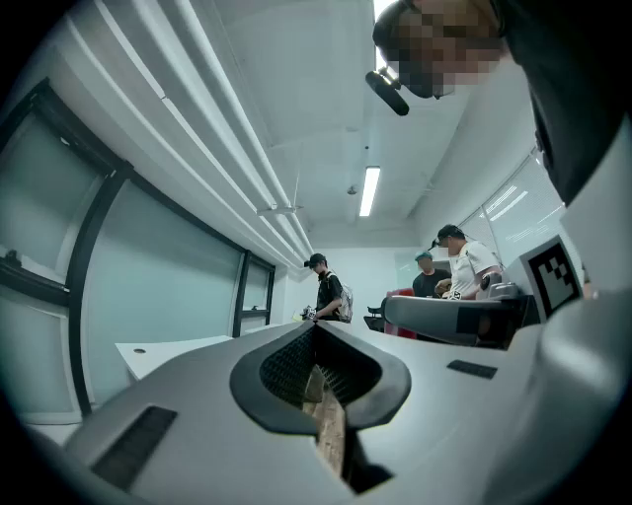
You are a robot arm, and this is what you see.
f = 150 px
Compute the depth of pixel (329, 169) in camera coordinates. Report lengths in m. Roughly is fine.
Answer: Roughly 2.4m.
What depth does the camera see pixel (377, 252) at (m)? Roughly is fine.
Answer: Its depth is about 3.6m.
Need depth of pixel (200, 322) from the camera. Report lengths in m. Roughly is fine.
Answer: Roughly 1.2m from the viewpoint.
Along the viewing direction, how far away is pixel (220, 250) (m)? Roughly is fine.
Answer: Looks like 1.6m.
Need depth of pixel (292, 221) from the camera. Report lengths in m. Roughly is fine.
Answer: The camera is 1.6m from pixel (292, 221).
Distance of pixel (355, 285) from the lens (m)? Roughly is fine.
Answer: Roughly 3.4m from the viewpoint.
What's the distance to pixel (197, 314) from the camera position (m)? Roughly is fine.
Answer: Looks like 1.2m.
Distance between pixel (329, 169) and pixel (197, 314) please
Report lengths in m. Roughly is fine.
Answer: 2.7m
